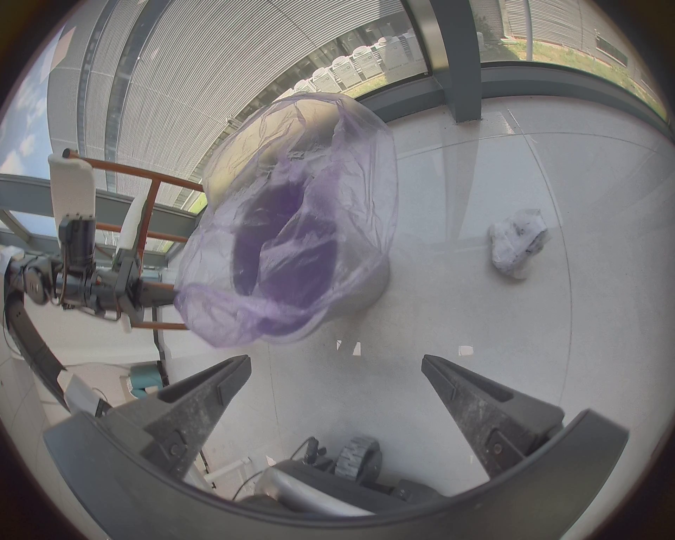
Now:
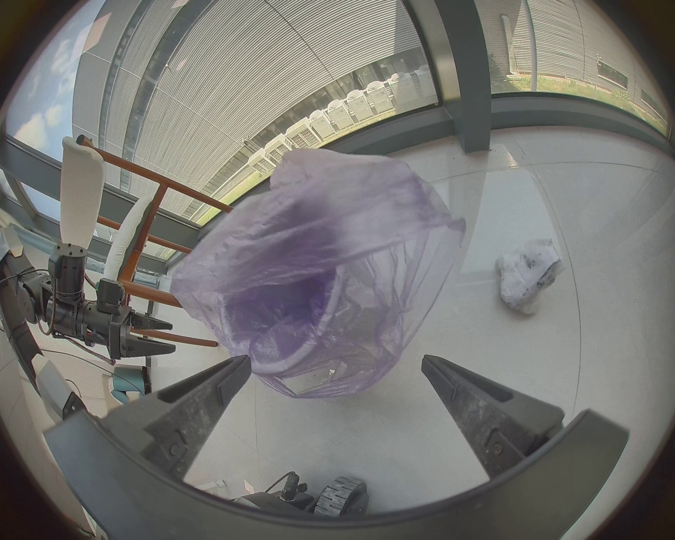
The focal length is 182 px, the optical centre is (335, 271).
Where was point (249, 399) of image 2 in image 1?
[263, 375]
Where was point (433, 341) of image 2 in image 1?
[429, 305]
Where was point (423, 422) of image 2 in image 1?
[426, 380]
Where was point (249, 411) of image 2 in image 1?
[265, 386]
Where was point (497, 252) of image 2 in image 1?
[489, 220]
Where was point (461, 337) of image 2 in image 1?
[457, 301]
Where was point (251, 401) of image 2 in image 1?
[265, 376]
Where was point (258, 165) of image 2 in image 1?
[245, 143]
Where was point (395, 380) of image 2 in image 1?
[398, 343]
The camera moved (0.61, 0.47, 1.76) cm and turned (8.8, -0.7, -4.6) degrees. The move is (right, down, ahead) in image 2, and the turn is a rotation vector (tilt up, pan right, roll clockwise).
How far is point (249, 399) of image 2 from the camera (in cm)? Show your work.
In image 1: (263, 375)
Lens distortion: too large to triangulate
Depth by eye ~ 49.0 cm
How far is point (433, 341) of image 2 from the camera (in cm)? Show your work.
In image 1: (429, 305)
Lens distortion: too large to triangulate
Depth by eye ~ 28.8 cm
